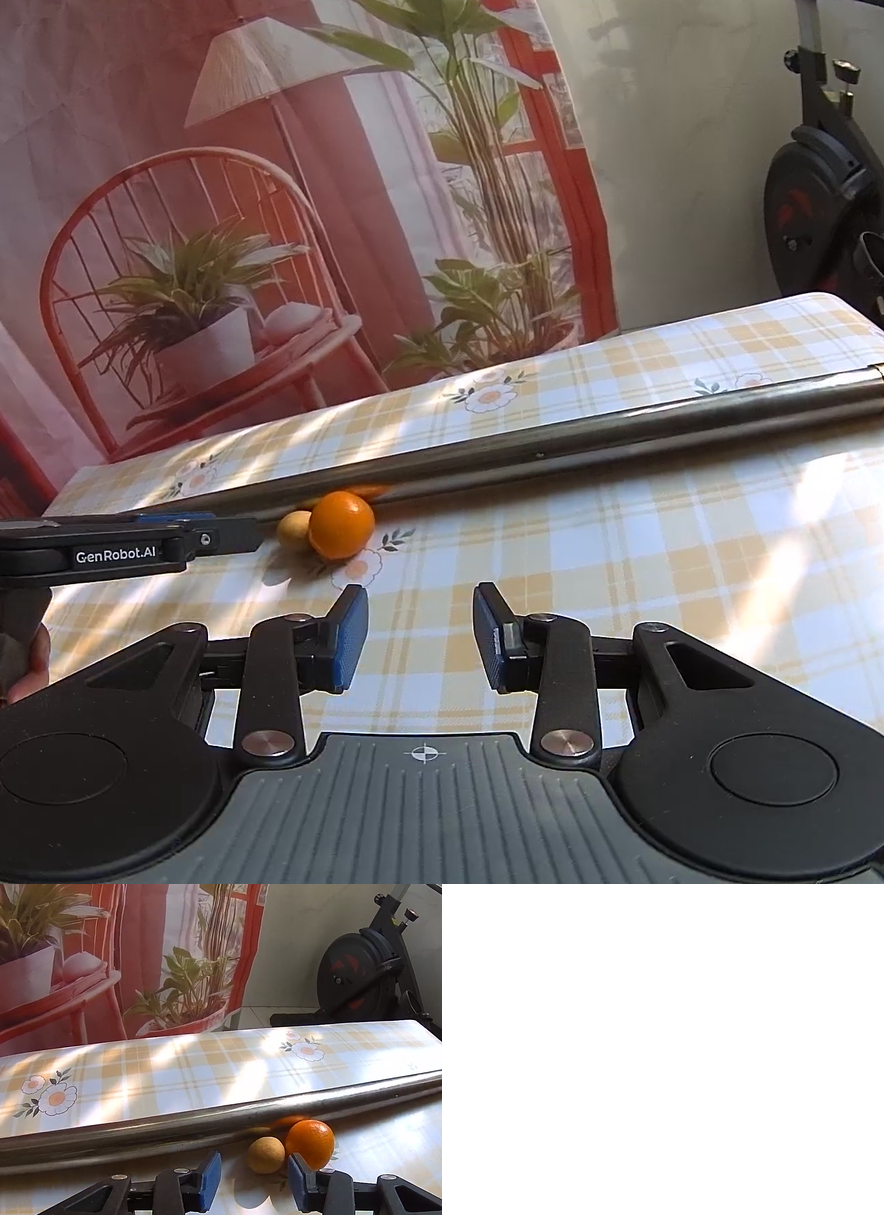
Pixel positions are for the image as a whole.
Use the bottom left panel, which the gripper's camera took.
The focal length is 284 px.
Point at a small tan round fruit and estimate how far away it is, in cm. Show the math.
Location: (266, 1155)
Edges: (265, 1137), (265, 1174)
Size in pixels = 1174 - 1137 = 37 px
Physical size ~ 2.5 cm
Distance from the camera = focal length * physical size / size in pixels = 284 * 2.5 / 37 = 19.2 cm
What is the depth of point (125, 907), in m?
0.40
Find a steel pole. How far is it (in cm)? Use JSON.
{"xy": [183, 1129], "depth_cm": 17.4}
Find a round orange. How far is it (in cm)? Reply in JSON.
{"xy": [310, 1145], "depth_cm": 18.0}
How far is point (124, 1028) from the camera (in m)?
0.57
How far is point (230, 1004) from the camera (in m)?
0.87
